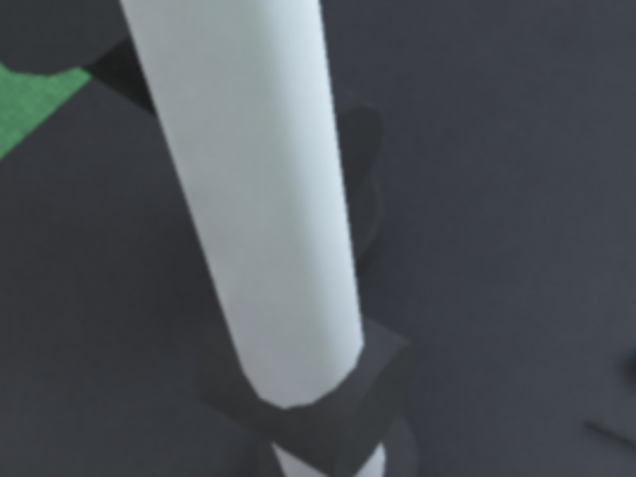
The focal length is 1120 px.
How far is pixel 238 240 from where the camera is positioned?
0.46m

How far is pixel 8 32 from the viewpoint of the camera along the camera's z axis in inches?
18.47

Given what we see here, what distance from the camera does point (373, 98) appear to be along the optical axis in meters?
0.95

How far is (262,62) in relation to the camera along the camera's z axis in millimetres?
366

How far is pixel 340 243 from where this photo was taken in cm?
49.3

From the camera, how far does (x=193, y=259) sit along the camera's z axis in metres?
0.90

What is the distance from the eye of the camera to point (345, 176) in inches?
30.47
